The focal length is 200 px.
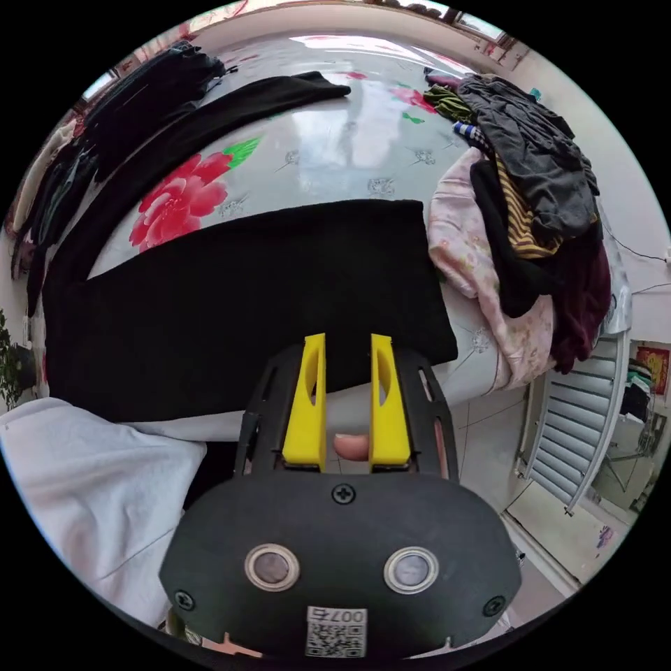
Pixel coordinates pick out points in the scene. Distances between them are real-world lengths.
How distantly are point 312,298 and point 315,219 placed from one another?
0.287ft

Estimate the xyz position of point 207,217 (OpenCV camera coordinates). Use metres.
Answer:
(-0.162, -0.160, 0.192)

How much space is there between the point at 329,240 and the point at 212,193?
0.608 ft

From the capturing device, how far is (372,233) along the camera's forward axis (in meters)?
0.19

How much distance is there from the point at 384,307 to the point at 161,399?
11.78 inches

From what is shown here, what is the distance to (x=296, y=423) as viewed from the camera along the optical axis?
0.07m

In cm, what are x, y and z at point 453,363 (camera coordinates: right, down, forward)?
(14.2, 2.6, 20.7)

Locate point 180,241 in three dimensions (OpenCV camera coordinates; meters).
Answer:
(-0.193, -0.126, 0.184)

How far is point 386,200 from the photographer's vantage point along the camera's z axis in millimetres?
185

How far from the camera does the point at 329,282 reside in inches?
7.60

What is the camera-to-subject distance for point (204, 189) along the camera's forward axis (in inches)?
7.47

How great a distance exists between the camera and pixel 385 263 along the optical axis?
0.19 metres

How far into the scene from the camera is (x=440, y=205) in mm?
187

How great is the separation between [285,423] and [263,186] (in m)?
0.27

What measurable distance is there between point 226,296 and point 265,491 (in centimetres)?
19.7

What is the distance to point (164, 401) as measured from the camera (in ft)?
0.63

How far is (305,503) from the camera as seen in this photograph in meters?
0.04

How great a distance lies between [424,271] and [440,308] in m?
0.04
